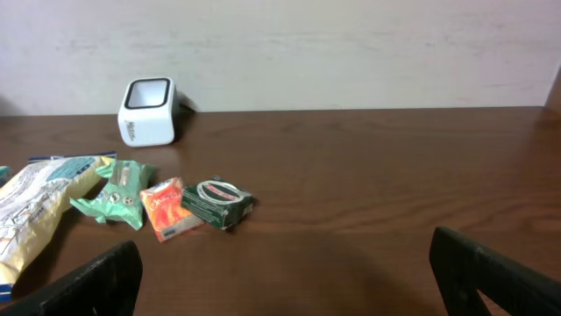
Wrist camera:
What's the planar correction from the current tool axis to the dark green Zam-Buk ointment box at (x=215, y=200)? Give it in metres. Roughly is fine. 0.07 left / 0.10 down
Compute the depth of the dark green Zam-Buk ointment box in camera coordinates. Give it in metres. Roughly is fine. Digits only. 0.31
